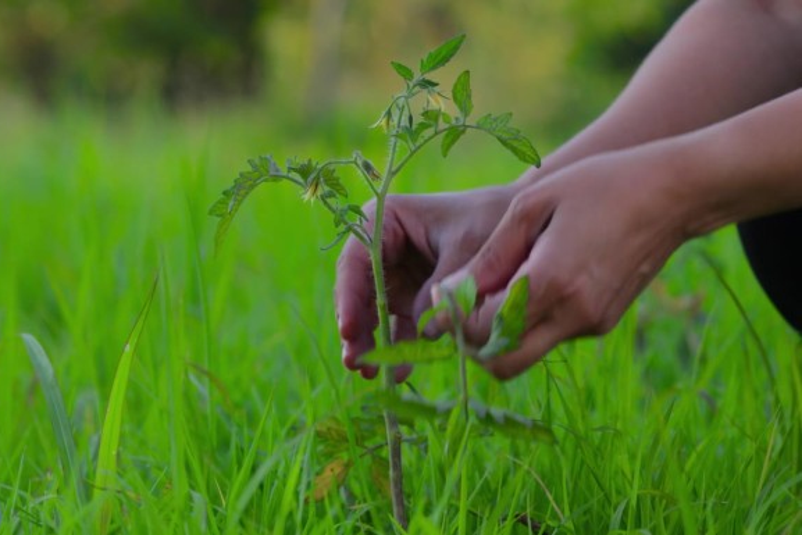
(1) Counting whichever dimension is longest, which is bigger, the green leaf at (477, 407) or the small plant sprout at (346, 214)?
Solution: small plant sprout
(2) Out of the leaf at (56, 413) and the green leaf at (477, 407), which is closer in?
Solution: green leaf
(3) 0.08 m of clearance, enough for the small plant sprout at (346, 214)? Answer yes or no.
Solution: No.
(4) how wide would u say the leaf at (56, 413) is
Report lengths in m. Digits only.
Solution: 0.008
